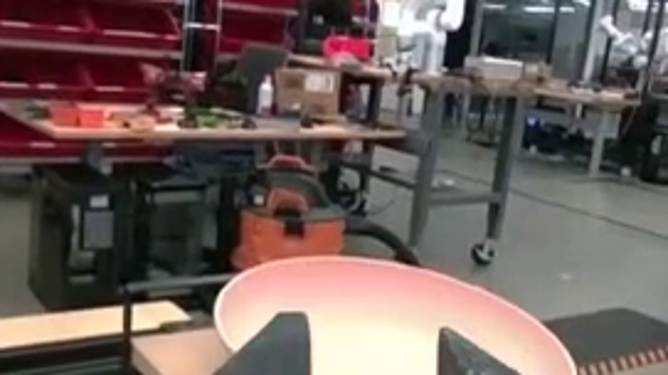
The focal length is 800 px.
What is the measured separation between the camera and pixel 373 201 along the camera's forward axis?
439.0 cm

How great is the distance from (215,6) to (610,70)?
2.968 meters

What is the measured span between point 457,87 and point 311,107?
2.211ft

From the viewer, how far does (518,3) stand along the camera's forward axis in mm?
5763

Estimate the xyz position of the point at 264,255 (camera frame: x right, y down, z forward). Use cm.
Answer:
(-27.7, 26.8, 313.0)

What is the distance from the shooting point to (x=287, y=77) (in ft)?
12.286

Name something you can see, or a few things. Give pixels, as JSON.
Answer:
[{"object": "salmon pink plate", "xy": [393, 344]}]

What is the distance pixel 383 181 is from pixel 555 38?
2097mm

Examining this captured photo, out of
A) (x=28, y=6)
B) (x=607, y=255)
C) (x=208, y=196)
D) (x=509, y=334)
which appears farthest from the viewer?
(x=607, y=255)

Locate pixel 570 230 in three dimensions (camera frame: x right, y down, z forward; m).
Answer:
(1.441, 0.268, 4.990)

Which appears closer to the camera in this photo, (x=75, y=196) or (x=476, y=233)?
(x=75, y=196)

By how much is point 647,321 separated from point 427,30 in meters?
1.605

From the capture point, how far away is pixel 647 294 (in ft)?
12.874

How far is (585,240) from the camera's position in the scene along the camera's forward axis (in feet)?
15.654

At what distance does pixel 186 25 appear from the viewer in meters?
4.379

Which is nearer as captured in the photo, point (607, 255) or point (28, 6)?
point (28, 6)

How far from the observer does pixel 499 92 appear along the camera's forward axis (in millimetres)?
3755

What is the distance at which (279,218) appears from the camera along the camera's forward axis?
3.111 m
